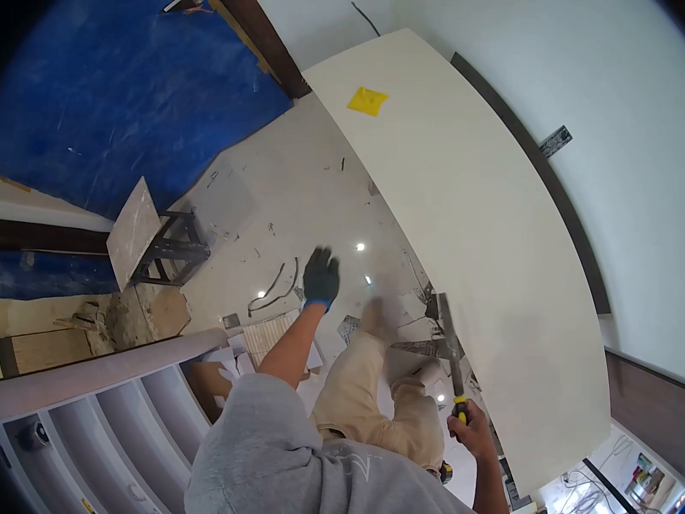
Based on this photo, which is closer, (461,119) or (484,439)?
(484,439)

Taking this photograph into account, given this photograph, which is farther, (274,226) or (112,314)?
(112,314)

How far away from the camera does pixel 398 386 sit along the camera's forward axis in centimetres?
100.3

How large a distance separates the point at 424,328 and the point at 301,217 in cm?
78.4

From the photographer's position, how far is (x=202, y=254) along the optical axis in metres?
1.339

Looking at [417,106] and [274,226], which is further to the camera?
[274,226]

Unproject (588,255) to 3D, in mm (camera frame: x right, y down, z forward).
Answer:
(828, -19, 596)

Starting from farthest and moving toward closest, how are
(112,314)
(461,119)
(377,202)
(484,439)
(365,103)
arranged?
(112,314) > (377,202) > (365,103) > (461,119) > (484,439)

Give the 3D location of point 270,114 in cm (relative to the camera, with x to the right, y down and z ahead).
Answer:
(-41.1, -80.7, 128.8)

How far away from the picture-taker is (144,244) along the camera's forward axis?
957 millimetres

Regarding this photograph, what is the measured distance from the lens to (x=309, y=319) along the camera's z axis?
52.8 centimetres

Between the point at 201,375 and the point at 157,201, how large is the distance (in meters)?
1.064

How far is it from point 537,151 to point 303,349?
3.016 feet

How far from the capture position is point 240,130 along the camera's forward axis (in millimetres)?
1272

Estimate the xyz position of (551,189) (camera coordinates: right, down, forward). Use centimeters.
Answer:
(67.0, -23.1, 63.0)

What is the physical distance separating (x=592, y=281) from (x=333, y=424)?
0.898 meters

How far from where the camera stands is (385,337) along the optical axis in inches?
42.45

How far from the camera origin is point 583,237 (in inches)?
24.40

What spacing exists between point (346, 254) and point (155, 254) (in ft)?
3.126

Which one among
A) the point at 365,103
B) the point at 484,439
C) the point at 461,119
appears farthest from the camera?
the point at 365,103

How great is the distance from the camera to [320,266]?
2.072 ft

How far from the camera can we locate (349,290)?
48.43 inches

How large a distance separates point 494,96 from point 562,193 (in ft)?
1.368
